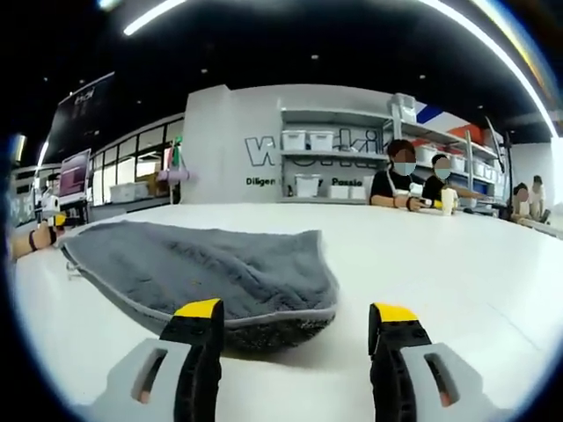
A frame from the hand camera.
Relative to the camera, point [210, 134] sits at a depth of 2.47m.
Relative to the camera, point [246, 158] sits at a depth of 2.70m.
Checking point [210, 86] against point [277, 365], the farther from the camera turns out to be point [210, 86].
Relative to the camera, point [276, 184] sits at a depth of 2.77m.
